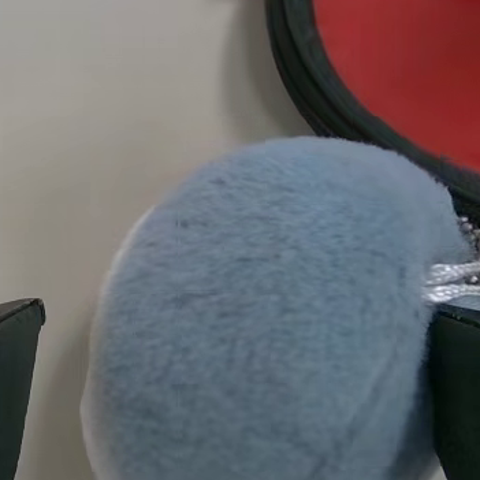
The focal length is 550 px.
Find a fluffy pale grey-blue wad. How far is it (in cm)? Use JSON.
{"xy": [267, 360], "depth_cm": 7.9}
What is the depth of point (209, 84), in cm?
16.1
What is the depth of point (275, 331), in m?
0.080
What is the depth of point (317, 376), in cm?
7.8
